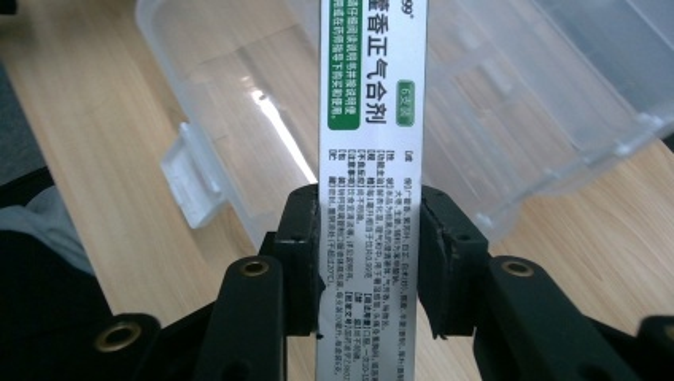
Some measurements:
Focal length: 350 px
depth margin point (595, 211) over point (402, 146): 11.1 inches.
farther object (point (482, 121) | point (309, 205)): Point (482, 121).
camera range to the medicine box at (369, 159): 3.6 inches.
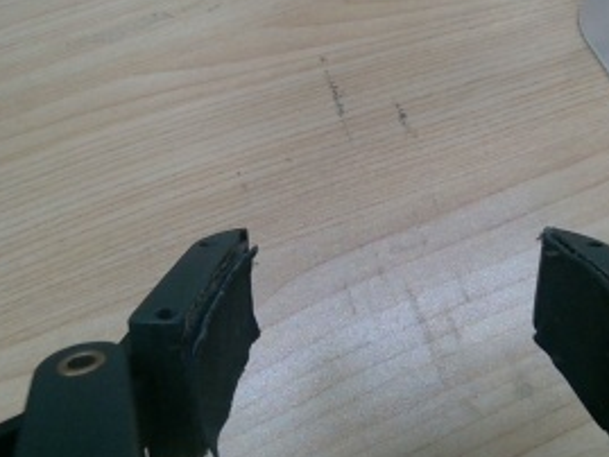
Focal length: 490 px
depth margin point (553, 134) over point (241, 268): 2.9 inches.
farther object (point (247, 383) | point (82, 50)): Point (82, 50).
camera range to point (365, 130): 7.2 inches.
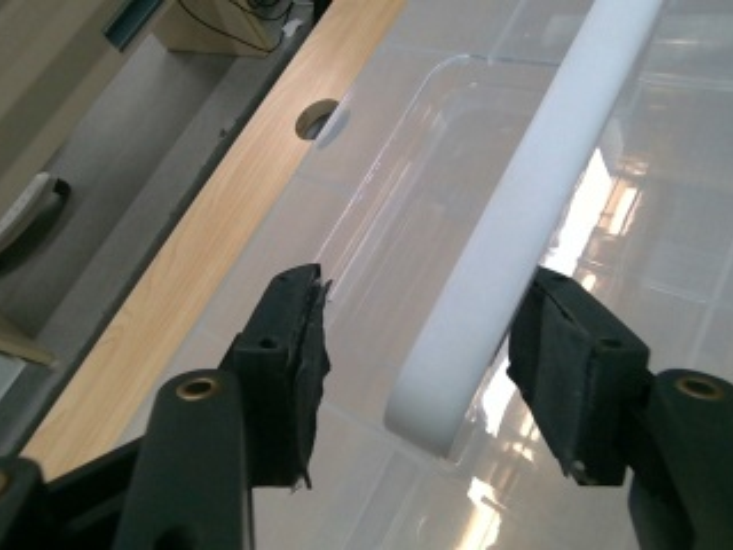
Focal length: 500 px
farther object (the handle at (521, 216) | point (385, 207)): Point (385, 207).
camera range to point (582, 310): 3.2 inches.
